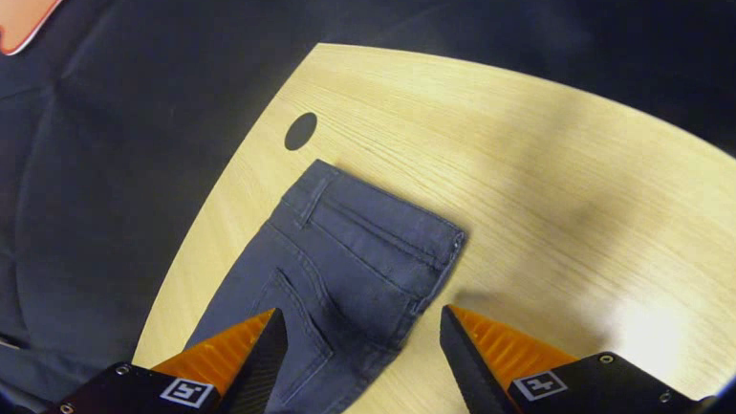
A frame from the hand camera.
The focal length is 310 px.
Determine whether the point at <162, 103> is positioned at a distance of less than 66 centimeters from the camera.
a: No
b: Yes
b
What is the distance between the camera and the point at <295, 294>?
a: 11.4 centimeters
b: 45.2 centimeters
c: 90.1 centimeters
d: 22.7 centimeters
d
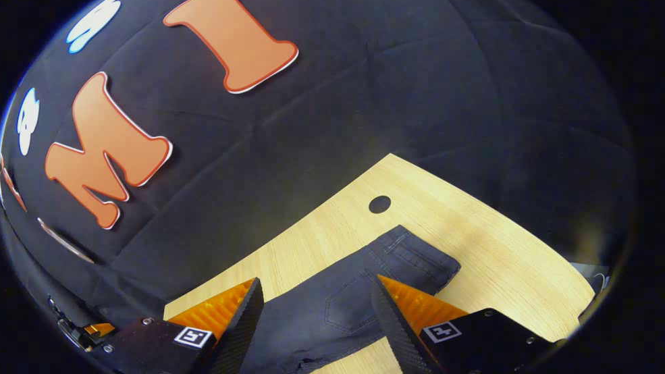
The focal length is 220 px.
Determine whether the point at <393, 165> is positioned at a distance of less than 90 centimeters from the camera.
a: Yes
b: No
a
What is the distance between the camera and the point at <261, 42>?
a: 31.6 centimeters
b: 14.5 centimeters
a
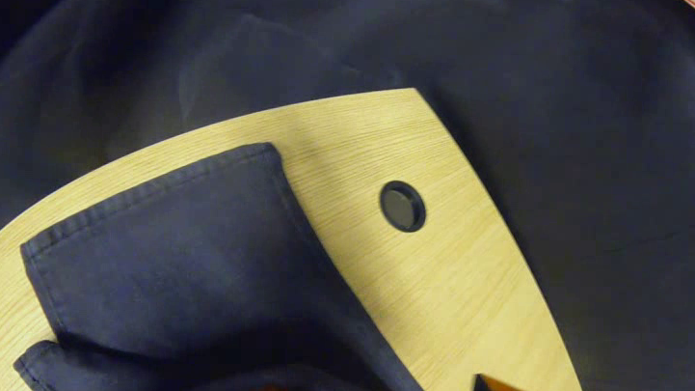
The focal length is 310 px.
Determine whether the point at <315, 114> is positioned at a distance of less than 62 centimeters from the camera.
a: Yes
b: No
a
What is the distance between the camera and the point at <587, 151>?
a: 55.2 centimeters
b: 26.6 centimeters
b
